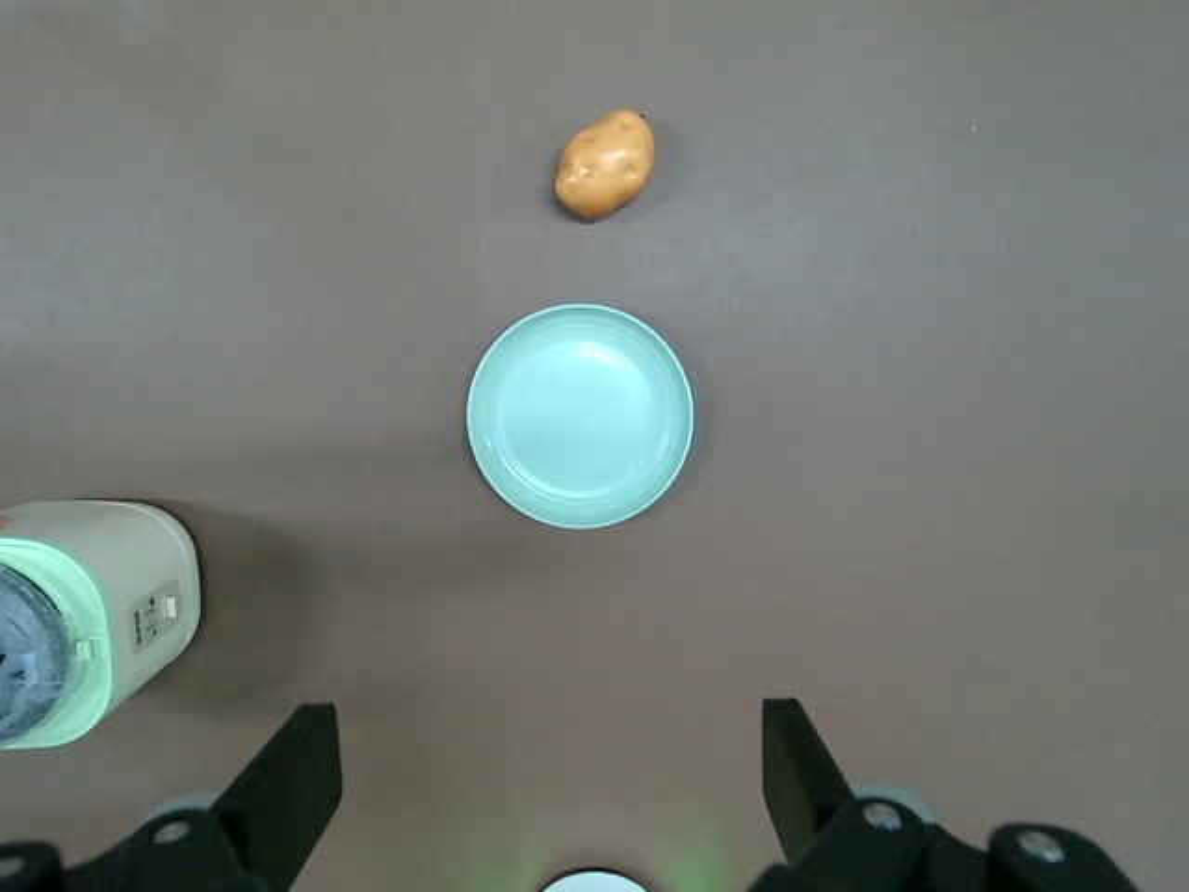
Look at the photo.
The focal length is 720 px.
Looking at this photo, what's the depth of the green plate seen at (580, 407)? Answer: Approximately 645 mm
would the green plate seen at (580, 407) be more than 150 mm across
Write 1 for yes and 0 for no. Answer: 1
